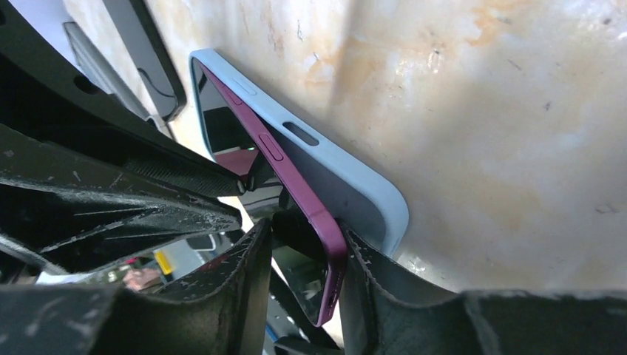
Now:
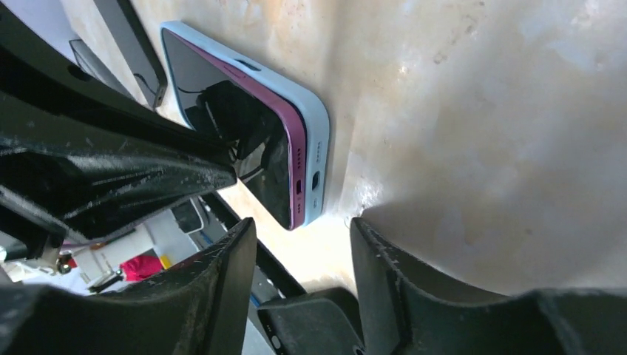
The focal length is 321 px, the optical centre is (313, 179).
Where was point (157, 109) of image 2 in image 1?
[170, 123]
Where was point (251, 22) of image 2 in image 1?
[316, 80]
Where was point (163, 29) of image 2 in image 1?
[193, 59]
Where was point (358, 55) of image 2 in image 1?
[474, 165]
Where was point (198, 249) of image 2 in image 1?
[204, 262]
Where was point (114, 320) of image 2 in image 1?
on the gripper
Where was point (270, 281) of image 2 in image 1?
[290, 318]
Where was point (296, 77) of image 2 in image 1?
[372, 156]
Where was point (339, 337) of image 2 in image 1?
out of view
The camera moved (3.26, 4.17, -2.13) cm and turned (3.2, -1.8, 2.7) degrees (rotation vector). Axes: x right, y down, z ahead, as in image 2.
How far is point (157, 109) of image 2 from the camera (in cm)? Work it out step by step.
In image 1: (170, 123)
Lens distortion: small
Corrected for the turn = (170, 123) rotated by (-3.2, 1.8, -2.7) degrees = (181, 148)
Parallax in y = 148 - 109 = 39 px
Pixels from centre = 148 - 179 = -31 px
Depth = (focal length · move down - pixels from centre · move ahead) / parallax = (321 · 4.17 - (-31) · (-2.13)) / 39 = (1338.57 - 66.03) / 39 = 1272.54 / 39 = 32.6 cm
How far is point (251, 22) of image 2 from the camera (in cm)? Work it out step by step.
In image 1: (316, 80)
Lens distortion: small
Corrected for the turn = (316, 80) rotated by (-3.2, 1.8, -2.7) degrees = (322, 99)
Parallax in y = 99 - 22 = 77 px
Pixels from centre = 99 - 179 = -80 px
Depth = (focal length · move down - pixels from centre · move ahead) / parallax = (321 · 4.17 - (-80) · (-2.13)) / 77 = (1338.57 - 170.4) / 77 = 1168.17 / 77 = 15.2 cm
